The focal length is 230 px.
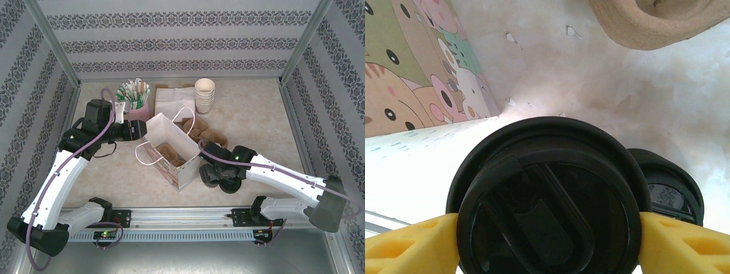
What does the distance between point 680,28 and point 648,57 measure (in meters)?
0.081

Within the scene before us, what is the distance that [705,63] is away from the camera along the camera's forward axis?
0.617 ft

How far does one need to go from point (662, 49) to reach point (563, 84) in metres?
0.088

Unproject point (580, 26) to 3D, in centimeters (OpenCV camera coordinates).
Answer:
(2.7, -9.5, 18.7)

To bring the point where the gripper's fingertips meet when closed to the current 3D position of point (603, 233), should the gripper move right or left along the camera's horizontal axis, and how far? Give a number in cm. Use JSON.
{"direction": "right", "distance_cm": 2.0}

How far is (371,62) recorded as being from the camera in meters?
0.073

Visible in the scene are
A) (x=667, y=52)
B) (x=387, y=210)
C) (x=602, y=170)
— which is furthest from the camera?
(x=387, y=210)

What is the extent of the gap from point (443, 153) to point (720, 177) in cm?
25.5

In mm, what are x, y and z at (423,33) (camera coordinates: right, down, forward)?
(-65, -55, 117)

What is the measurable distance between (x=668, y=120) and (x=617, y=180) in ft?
0.488

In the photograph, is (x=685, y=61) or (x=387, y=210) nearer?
(x=685, y=61)

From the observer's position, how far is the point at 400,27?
0.097 m

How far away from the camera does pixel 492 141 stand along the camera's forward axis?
90mm

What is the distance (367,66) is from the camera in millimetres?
70

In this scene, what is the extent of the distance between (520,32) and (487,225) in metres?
0.163

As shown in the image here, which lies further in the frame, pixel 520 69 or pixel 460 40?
pixel 520 69

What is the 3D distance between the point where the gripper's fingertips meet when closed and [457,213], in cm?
3.9

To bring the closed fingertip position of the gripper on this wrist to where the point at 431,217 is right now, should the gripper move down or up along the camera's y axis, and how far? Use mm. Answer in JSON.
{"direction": "down", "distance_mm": 40}

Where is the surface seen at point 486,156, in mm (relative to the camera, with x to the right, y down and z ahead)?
(-25, 7, 92)

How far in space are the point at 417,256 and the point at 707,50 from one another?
0.780 feet

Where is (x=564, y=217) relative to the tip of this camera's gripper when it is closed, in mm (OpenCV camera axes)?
(5, -9, -17)

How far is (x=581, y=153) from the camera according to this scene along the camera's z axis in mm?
75

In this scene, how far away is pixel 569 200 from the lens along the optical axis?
7.6 cm

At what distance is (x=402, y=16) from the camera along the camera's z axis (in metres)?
0.102

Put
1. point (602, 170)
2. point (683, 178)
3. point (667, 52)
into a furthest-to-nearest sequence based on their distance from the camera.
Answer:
1. point (667, 52)
2. point (683, 178)
3. point (602, 170)

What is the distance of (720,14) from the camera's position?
0.110 meters

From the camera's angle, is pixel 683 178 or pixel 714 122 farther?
pixel 714 122
